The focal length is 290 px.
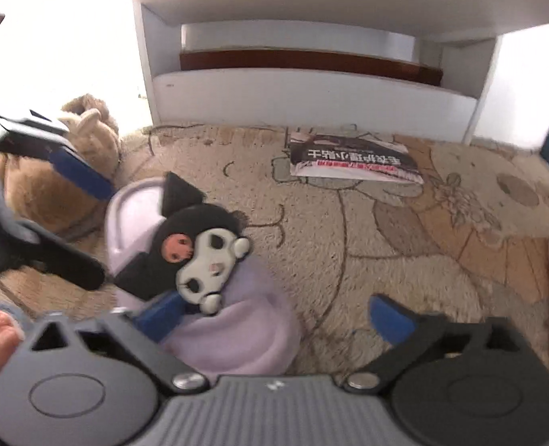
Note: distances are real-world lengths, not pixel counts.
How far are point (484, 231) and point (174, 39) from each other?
50.5 cm

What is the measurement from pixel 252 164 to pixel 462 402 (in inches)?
12.75

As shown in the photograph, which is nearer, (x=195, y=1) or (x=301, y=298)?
(x=301, y=298)

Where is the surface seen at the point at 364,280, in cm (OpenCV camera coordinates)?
(7.5, 4.8, 23.8)

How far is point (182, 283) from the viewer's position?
0.520 feet

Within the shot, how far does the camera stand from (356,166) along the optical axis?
0.344 metres

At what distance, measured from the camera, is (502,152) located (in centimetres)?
39.8

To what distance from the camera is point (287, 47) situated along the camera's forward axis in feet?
1.455

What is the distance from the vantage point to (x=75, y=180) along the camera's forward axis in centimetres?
18.6

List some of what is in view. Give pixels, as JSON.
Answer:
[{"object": "furry brown slipper", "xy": [85, 157]}]

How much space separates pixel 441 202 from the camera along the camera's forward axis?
30.5cm

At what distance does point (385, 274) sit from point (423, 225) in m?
0.082

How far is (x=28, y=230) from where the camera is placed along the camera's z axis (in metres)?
0.102

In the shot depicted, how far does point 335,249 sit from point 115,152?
25.7 cm

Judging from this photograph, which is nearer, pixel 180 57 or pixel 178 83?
pixel 178 83

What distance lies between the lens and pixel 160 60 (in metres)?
0.357

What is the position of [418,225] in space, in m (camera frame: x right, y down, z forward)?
(0.148, 0.003, 0.281)

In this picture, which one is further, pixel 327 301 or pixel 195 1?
pixel 195 1
